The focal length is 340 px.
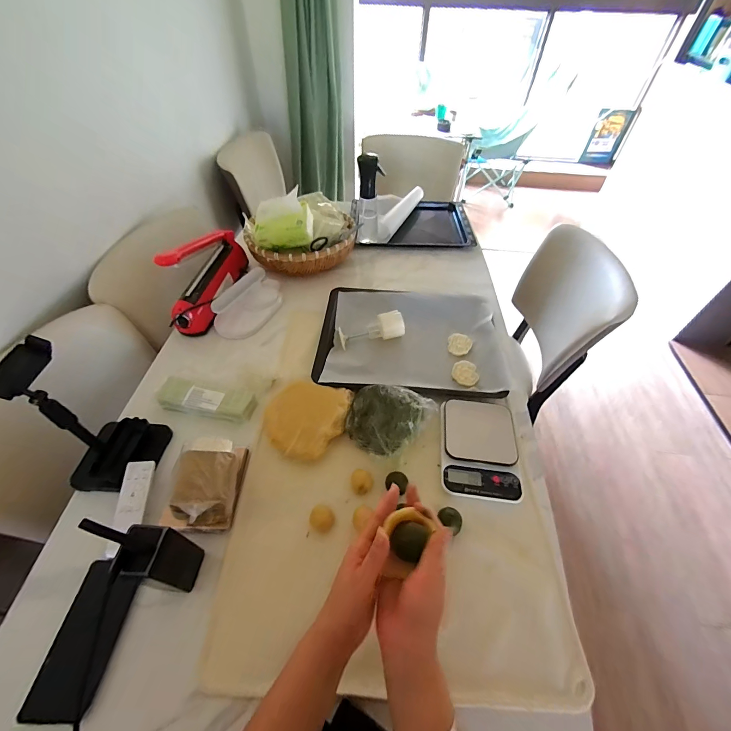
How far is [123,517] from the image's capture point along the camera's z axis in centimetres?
50.7

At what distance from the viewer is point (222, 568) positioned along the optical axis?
489 millimetres

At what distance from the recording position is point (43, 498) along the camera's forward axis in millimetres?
637

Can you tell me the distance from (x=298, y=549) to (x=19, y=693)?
13.31 inches

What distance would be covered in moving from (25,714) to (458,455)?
0.63m

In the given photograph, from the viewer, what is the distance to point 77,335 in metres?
0.69

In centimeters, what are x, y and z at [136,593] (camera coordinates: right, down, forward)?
(-31.2, 31.1, 46.3)

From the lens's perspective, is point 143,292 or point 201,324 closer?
point 201,324

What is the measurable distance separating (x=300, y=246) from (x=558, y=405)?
1.34 metres

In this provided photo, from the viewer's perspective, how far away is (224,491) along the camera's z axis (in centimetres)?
47.7

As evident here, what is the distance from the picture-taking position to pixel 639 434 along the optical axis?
4.808 feet

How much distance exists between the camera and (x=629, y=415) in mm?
1525

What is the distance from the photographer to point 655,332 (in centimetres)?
182.8

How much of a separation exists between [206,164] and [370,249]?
0.76 meters

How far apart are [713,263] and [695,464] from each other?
3.247 feet

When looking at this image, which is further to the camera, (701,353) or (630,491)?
(701,353)

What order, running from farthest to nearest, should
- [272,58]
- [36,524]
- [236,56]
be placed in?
[272,58] → [236,56] → [36,524]

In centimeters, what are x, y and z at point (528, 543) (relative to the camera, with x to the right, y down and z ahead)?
(24.6, 26.9, 51.1)

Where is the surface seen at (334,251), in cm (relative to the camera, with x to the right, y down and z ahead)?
(-8.1, -29.7, 88.9)

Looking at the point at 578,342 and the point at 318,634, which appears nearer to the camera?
the point at 318,634

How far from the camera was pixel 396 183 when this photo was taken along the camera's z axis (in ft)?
5.12

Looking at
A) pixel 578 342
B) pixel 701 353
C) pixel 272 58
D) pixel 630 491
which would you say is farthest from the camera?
pixel 701 353

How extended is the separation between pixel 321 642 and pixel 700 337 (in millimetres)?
2503
